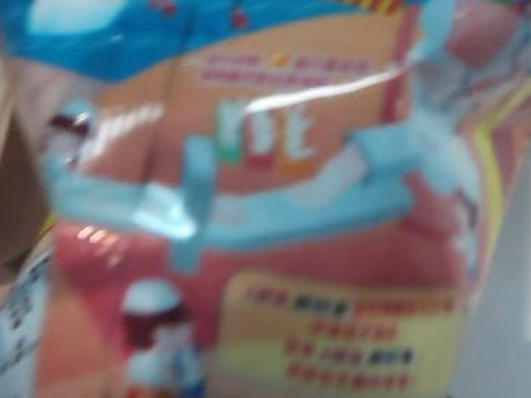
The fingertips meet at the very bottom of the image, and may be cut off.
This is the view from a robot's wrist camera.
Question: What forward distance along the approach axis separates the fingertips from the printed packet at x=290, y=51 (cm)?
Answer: 0.8 centimeters.

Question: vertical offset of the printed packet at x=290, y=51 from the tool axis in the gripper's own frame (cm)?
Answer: 5.1 centimeters up.

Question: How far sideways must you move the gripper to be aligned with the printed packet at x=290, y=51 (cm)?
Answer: 1.7 centimeters right.

